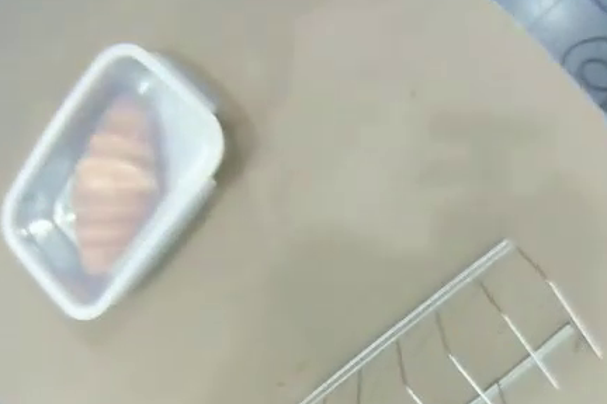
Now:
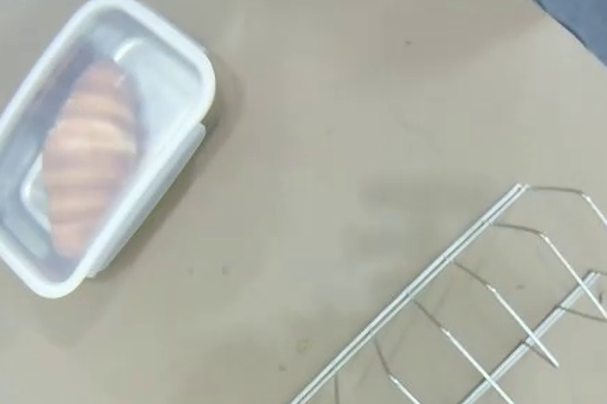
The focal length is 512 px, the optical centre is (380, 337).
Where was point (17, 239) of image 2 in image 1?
[52, 259]
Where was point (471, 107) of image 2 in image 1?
[469, 162]
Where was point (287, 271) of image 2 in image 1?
[290, 302]
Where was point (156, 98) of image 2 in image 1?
[176, 135]
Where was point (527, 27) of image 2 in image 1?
[534, 81]
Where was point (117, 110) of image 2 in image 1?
[139, 151]
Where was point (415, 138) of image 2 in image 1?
[412, 190]
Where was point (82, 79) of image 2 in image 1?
[106, 117]
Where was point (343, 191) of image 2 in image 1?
[343, 236]
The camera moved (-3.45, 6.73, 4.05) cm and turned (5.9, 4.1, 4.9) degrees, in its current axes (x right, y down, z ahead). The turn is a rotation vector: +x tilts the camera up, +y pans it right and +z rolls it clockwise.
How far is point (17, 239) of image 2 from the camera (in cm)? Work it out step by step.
Same point in image 1: (52, 259)
Lens distortion: too large to triangulate
Estimated depth ≈ 30.3 cm
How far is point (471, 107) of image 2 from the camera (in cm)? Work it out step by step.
Same point in image 1: (469, 162)
Lens distortion: too large to triangulate
Estimated depth ≈ 33.4 cm
